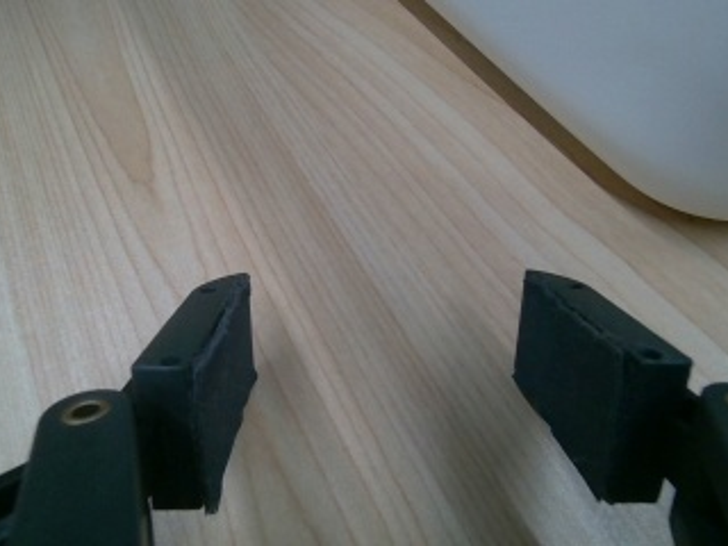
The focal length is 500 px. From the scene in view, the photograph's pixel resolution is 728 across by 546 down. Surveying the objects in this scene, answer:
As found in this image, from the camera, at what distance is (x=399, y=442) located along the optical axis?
0.328ft

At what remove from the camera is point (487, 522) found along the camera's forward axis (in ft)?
0.305

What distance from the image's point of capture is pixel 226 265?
120 millimetres

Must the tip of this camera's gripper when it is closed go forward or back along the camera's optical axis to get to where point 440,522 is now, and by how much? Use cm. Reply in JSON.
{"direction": "back", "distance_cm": 2.0}

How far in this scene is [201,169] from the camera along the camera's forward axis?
0.136 metres

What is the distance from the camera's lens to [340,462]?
0.097 metres

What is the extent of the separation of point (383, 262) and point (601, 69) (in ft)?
0.221

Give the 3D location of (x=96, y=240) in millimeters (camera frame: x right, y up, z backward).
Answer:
(-68, 8, -123)

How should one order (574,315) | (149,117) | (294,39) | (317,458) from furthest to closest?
(294,39) > (149,117) > (317,458) > (574,315)

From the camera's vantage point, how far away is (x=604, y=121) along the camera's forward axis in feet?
0.403

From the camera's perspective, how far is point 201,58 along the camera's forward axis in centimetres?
16.0

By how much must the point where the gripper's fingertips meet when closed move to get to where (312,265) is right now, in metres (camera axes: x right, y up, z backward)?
(-0.017, 0.009, -0.008)

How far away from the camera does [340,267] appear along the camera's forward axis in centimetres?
12.1

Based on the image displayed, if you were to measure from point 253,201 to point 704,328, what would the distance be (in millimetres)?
112

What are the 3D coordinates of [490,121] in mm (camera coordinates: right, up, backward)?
(37, 45, -148)

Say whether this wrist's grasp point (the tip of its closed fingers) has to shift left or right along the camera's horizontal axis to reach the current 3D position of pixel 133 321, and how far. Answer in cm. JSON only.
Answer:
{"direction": "left", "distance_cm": 5.8}

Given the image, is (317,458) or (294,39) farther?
(294,39)

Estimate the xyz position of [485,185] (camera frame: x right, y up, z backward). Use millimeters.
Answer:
(33, 24, -135)

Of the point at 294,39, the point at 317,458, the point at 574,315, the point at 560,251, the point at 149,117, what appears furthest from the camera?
the point at 294,39

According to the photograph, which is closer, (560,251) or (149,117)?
(560,251)

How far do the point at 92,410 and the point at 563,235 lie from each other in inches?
4.37

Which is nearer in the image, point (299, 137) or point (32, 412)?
point (32, 412)

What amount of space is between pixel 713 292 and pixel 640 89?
5.1cm

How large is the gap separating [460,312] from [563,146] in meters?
0.064

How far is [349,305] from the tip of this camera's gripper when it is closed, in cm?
0.9

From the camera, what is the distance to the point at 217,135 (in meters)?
0.142

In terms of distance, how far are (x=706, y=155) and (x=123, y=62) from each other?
0.547 feet
